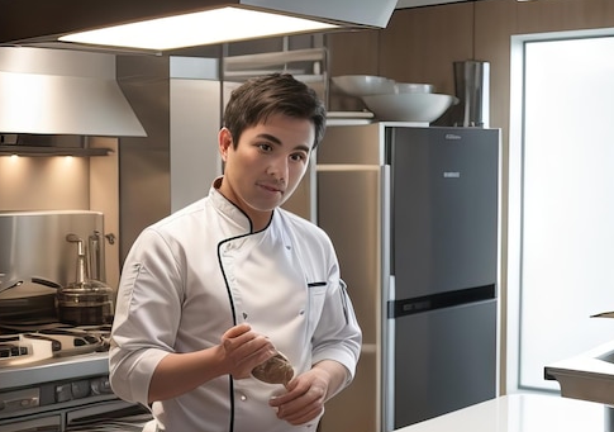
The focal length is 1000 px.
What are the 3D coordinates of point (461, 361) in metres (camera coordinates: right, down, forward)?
(0.70, 0.66, 4.56)

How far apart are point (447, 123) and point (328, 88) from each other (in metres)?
0.88

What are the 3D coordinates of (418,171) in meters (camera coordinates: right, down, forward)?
(0.47, -0.19, 4.25)

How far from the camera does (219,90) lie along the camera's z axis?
12.6 feet

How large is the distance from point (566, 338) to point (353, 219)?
1.37 meters

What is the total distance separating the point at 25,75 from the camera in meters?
3.52

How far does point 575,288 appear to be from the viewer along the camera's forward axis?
4.81m

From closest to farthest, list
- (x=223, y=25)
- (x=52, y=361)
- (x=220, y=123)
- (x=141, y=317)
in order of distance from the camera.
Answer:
(x=223, y=25) → (x=141, y=317) → (x=52, y=361) → (x=220, y=123)

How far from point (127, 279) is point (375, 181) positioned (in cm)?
249

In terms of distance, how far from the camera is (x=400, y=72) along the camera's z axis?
206 inches

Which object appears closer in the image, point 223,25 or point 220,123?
point 223,25

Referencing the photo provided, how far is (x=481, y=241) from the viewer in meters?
4.64

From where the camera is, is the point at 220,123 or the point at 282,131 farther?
the point at 220,123

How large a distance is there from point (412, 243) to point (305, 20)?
3429 mm

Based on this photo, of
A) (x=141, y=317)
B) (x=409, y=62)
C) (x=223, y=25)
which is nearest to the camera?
(x=223, y=25)

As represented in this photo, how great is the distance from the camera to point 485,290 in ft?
15.4

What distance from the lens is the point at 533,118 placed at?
495cm

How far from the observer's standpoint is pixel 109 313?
12.3 ft

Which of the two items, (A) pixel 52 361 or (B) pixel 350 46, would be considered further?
(B) pixel 350 46

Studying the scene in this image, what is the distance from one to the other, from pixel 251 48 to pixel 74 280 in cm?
116

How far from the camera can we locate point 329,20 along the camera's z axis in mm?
809

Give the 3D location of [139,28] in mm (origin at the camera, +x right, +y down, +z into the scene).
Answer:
(-163, -182, 974)

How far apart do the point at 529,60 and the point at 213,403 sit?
3677 millimetres
